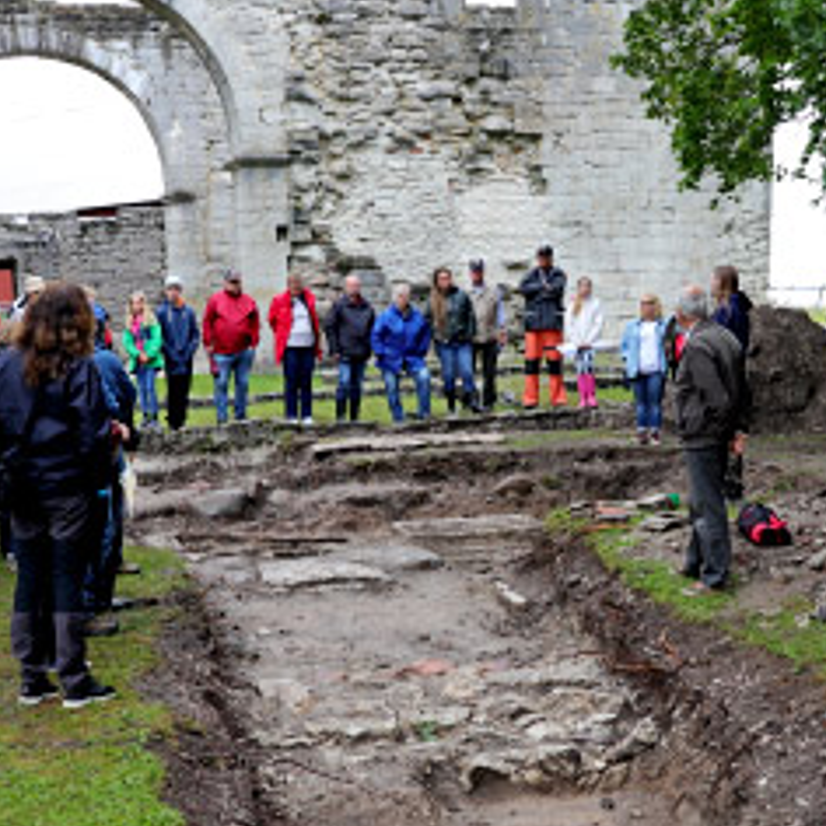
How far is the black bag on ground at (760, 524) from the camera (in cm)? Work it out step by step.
Edges: (737, 527), (788, 527)
Real size ~ 34.6 cm
Apparent size = 788 - 737 = 51 px
Focal length ~ 1470 px
Distance = focal length * real size / apparent size = 1470 * 34.6 / 51 = 997.3 cm
